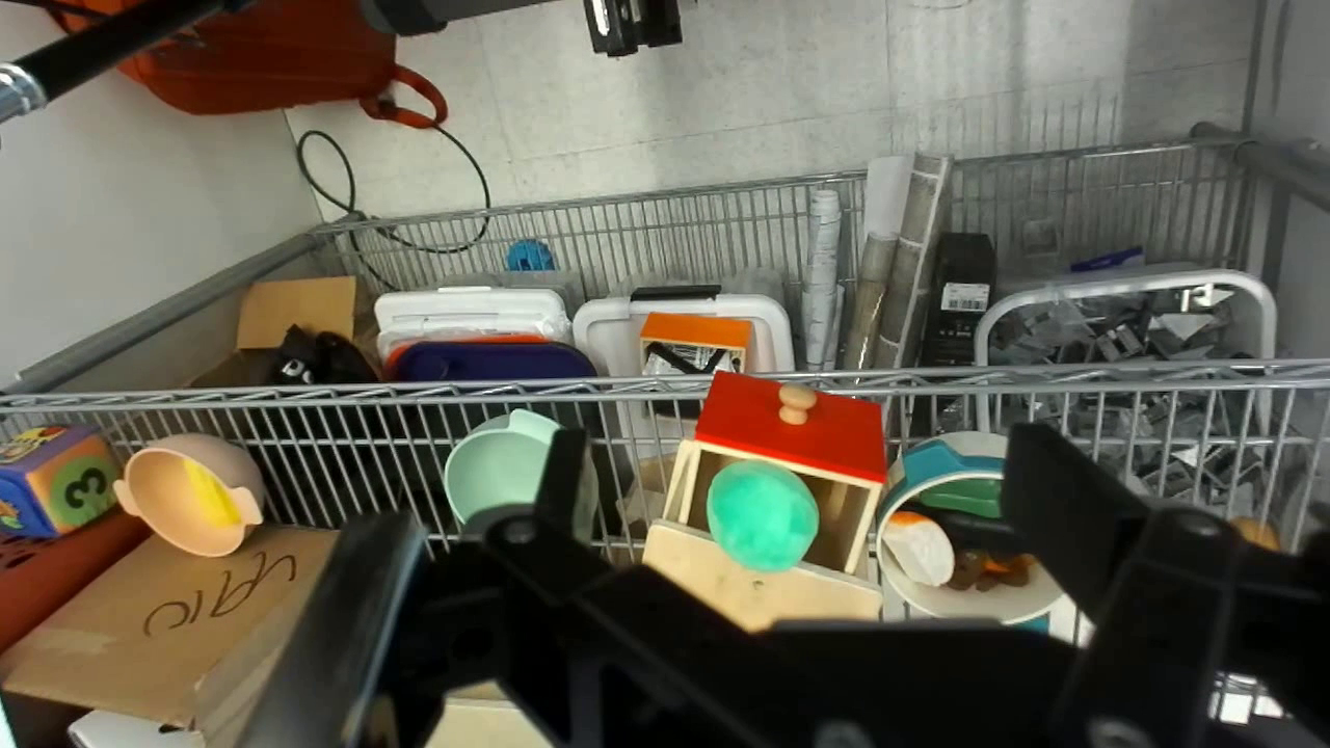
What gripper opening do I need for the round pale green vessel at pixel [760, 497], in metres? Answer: around 0.07 metres
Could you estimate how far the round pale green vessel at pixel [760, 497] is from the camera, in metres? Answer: around 0.43 metres
